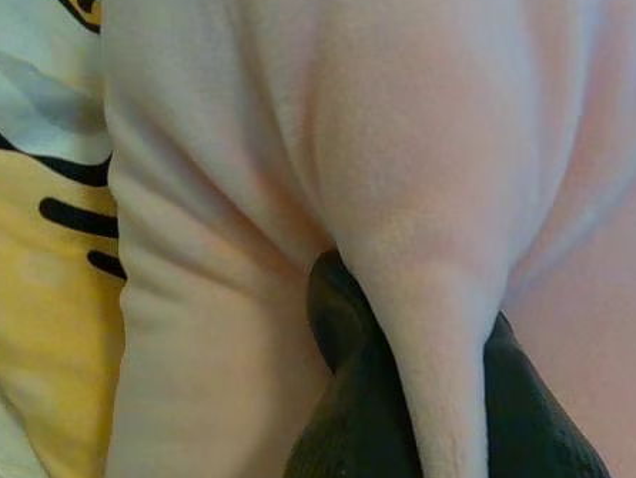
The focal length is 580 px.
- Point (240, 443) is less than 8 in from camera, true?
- yes
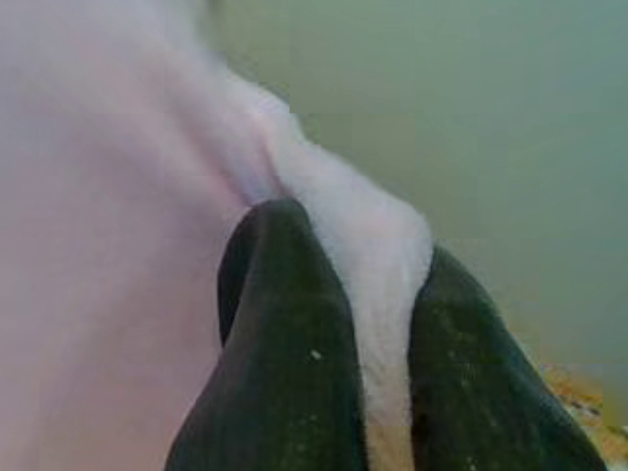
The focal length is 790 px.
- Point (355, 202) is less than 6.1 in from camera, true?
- yes
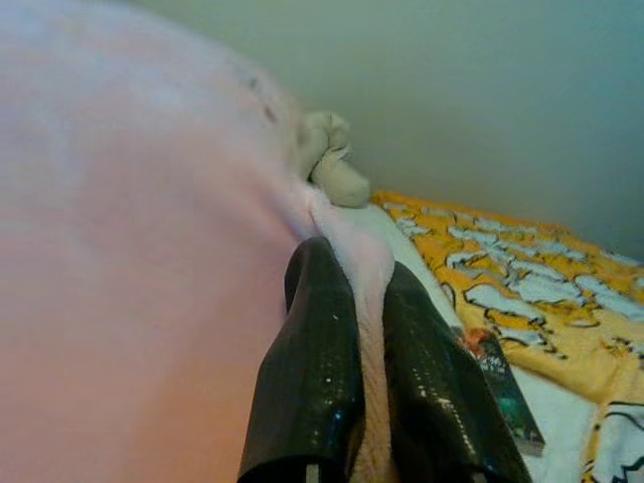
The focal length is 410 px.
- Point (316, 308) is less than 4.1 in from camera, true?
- yes
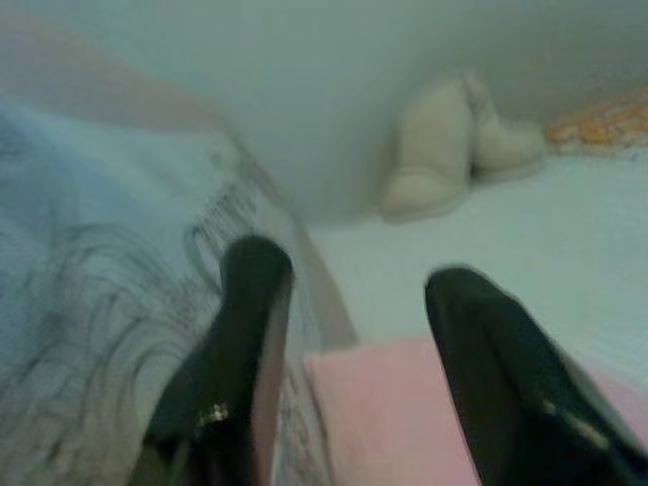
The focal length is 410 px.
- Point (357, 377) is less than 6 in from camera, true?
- no
